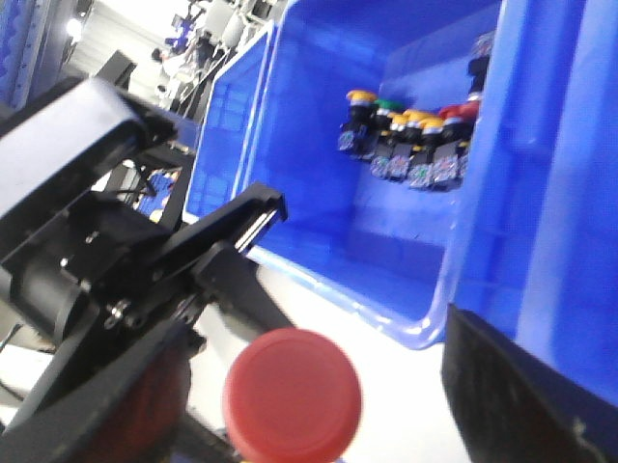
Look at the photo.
How far are the gripper fingertips from the red button at (293, 400)?
1.4 centimeters.
